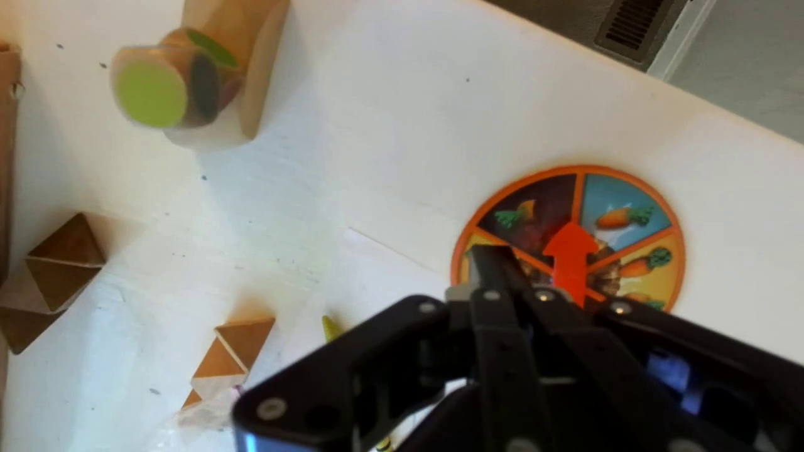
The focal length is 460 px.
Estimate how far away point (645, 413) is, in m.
0.076
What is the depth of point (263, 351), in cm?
21.6
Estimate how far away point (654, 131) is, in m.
0.170
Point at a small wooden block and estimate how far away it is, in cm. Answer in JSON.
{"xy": [244, 334], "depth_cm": 19.7}
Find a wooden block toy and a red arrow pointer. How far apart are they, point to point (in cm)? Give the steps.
Wooden block toy: pixel (43, 287), depth ~ 18.5 cm
Red arrow pointer: pixel (570, 245), depth ~ 18.4 cm
Difference across the image ~ 21.1 cm
Depth difference = 18.5 - 18.4 = 0.1 cm
Straight-line distance = sqrt(difference across the image**2 + depth difference**2) = sqrt(21.1**2 + 0.1**2) = 21.1 cm
